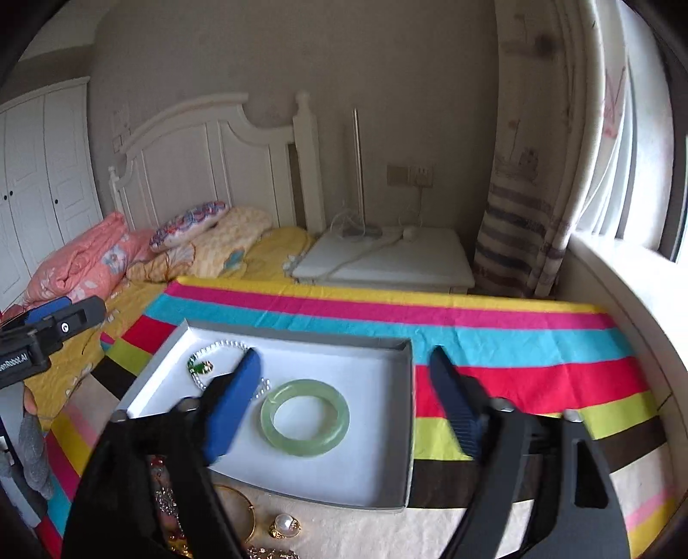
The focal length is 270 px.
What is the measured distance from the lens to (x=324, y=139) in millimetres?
924

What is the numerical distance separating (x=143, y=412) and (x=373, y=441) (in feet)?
0.835

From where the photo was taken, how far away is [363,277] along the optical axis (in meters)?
0.726

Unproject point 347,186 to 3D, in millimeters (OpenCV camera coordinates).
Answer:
(4, -389, 1007)

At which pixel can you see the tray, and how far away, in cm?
(301,339), 28.7 cm

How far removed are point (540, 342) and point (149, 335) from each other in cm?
56.4

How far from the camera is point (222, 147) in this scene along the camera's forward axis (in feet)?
3.188

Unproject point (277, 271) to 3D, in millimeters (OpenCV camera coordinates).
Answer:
(-216, -40, 817)

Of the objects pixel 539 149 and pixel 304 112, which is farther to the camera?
pixel 304 112

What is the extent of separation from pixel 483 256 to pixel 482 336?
0.493 meters

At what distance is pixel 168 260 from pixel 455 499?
1027mm

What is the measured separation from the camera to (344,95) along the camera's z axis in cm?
81.1

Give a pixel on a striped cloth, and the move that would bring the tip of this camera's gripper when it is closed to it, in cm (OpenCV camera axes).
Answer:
(516, 335), offset (21.7, 2.9, 15.5)

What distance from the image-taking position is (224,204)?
1005 millimetres

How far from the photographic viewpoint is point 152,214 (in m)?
1.257

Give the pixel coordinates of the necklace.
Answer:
(224, 344)

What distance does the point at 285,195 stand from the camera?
104.1 cm

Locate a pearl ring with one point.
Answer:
[284, 525]

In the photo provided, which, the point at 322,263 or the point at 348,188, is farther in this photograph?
the point at 348,188

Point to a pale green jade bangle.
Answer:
(305, 447)

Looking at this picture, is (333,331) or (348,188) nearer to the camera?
(333,331)

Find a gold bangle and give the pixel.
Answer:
[241, 512]

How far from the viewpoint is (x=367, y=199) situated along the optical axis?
1.013 meters
